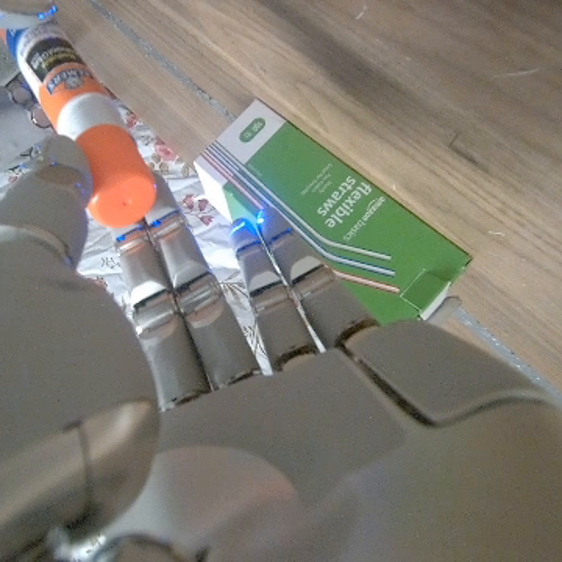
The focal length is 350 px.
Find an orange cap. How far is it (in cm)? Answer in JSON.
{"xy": [124, 194], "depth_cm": 12.9}
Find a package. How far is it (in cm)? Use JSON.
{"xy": [263, 166], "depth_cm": 26.8}
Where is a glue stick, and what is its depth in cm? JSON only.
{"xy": [72, 94], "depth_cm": 14.7}
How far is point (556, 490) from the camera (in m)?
0.047
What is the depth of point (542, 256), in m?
0.181
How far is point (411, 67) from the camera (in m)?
0.163
